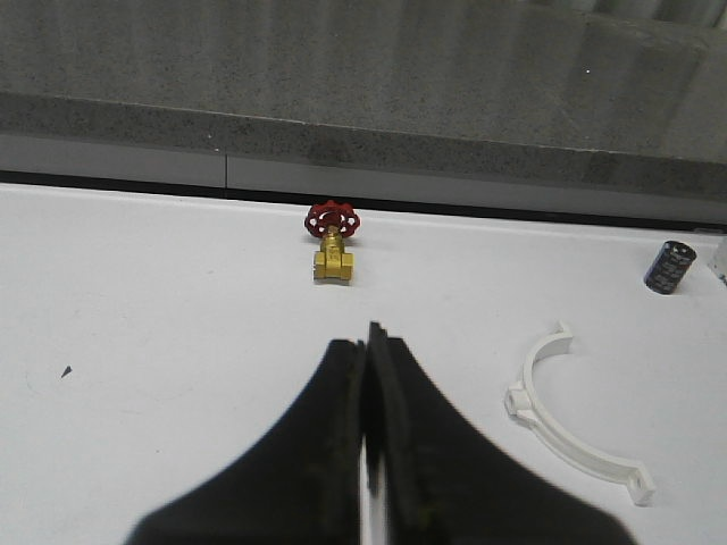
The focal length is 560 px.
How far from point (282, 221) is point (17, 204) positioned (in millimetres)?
246

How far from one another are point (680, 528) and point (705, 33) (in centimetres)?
97.0

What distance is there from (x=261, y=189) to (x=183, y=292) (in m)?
0.162

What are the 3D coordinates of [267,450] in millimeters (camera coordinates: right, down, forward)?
(-13, 27, 75)

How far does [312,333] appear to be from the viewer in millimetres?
446

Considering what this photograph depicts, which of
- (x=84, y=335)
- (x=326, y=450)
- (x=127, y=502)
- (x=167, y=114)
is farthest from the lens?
(x=167, y=114)

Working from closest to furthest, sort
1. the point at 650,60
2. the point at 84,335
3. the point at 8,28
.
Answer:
the point at 84,335 < the point at 8,28 < the point at 650,60

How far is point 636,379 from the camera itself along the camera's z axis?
1.470 ft

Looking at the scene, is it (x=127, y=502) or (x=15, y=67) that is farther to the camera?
(x=15, y=67)

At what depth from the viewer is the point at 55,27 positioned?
2.074 feet

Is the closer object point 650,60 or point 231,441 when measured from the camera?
point 231,441

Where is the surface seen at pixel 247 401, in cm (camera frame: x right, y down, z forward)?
(-8.1, 10.7, 38.7)

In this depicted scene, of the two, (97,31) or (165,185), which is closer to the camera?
(165,185)

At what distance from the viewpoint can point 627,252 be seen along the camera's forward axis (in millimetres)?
592

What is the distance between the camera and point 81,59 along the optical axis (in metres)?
0.572

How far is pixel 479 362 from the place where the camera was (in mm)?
444

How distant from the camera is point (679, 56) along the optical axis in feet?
2.881

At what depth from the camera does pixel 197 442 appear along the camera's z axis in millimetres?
358

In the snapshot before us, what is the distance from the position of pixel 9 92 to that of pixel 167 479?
37.4 centimetres

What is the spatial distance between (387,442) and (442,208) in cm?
54.0

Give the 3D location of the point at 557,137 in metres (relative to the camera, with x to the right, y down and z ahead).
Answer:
(0.195, -0.111, 0.568)

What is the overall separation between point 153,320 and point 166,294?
1.19 inches

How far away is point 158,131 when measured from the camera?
1.723ft
